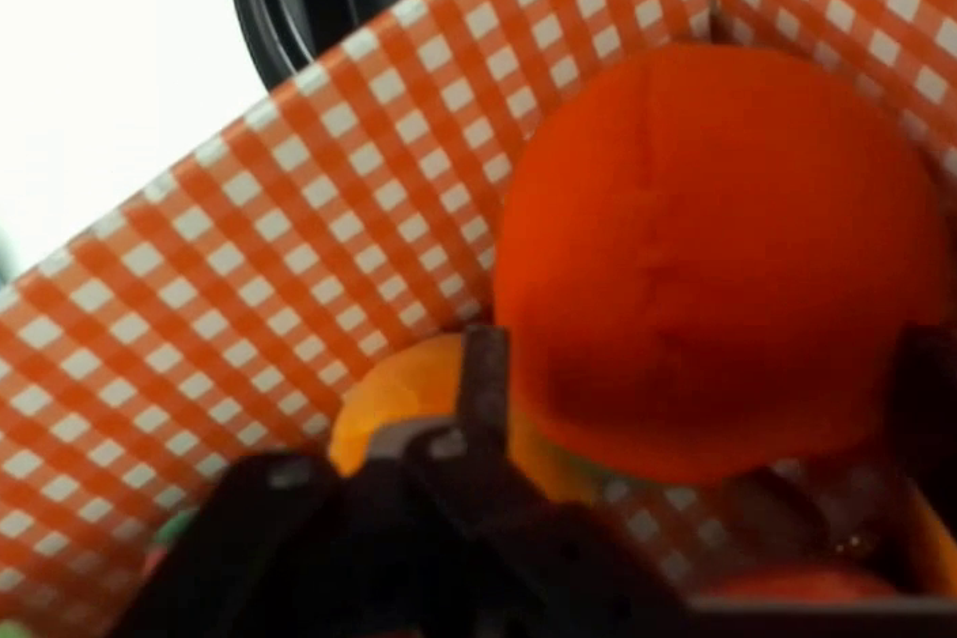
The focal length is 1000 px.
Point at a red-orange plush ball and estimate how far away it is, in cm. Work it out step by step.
Location: (725, 264)
Opposite edges: (496, 263), (948, 263)
Apparent size = 948 - 496 = 452 px
Actual size: about 7.7 cm
Depth = focal length * actual size / apparent size = 1000 * 7.7 / 452 = 17.0 cm
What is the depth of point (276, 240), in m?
0.183
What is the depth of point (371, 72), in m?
0.171
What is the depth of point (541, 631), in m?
0.089
